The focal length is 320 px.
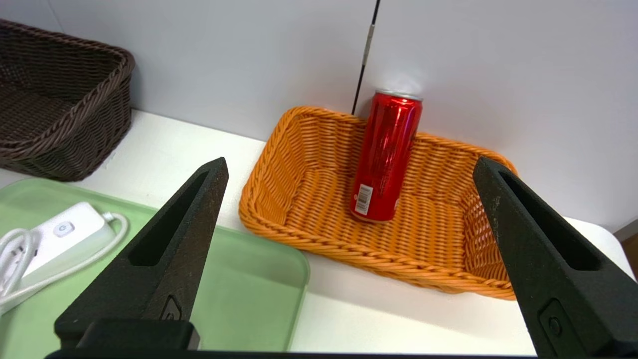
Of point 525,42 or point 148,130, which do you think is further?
point 148,130

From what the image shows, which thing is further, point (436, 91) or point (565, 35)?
point (436, 91)

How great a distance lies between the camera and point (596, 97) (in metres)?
0.339

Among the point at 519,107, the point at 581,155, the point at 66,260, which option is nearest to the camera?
the point at 66,260

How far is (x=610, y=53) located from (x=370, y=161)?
250 mm

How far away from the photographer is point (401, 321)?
13.70 inches

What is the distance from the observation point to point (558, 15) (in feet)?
0.961

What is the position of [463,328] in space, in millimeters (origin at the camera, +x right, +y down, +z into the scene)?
(155, 160, 351)

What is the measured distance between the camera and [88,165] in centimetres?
41.3

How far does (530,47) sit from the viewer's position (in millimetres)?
317

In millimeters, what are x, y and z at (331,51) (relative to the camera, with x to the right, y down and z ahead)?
(11, -149, 371)

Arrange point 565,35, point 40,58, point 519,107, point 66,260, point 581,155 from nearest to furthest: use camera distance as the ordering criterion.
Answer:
point 565,35
point 66,260
point 519,107
point 581,155
point 40,58

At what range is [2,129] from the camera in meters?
0.447

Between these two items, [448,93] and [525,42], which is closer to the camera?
[525,42]

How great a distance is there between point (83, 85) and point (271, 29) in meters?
0.316

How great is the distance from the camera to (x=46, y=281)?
31.1 cm

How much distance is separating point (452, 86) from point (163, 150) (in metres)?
0.399

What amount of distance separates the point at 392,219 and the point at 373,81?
176 millimetres

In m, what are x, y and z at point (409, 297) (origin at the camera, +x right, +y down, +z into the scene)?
(0.100, 0.132, 0.366)

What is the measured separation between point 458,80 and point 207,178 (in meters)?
0.337

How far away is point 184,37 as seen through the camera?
1.316ft

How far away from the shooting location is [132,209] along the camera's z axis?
0.395 m

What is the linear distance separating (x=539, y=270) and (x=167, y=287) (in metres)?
0.089
